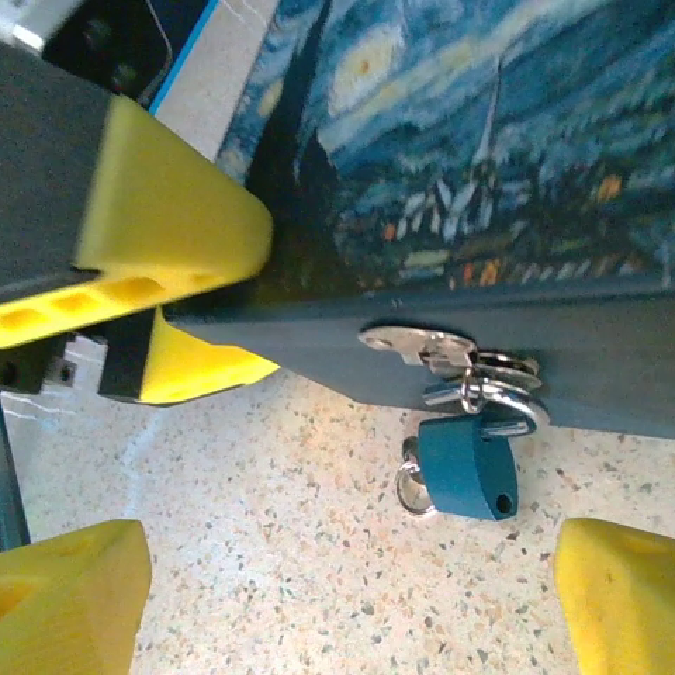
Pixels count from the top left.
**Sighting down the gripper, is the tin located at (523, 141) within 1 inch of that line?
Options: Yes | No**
No

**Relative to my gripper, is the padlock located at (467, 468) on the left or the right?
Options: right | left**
right

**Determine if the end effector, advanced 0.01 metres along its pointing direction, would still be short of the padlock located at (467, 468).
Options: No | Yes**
Yes

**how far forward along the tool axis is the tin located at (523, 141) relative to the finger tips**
0.5 inches

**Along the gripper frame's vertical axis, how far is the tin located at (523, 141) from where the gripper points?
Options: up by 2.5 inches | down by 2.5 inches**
up by 2.5 inches

